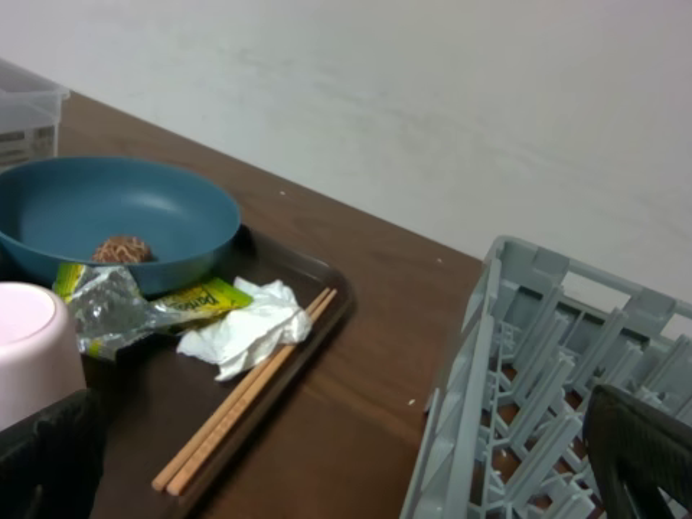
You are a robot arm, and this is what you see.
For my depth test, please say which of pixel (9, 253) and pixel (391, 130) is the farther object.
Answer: pixel (391, 130)
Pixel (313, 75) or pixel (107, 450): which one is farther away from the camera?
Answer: pixel (313, 75)
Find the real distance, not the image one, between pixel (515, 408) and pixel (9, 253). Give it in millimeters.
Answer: 390
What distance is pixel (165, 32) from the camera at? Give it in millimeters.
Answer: 660
